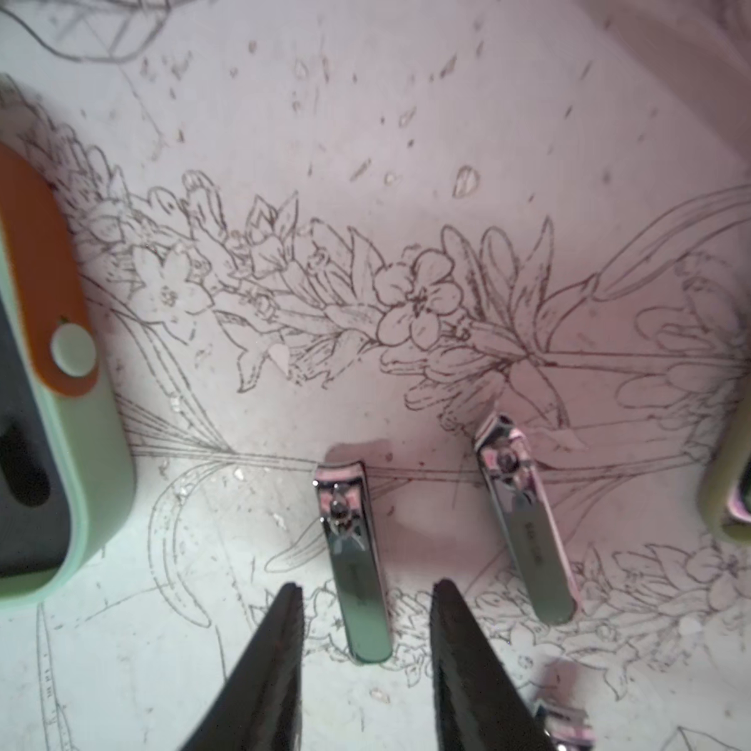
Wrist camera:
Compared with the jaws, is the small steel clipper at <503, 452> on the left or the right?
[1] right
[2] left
[1] right

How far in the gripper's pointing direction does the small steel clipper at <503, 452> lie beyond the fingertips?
14 millimeters.

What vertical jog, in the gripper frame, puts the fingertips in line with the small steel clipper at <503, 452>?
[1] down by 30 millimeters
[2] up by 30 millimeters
[2] up by 30 millimeters

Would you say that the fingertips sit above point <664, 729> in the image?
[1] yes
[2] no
[1] yes

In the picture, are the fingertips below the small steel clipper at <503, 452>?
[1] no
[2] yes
[2] yes

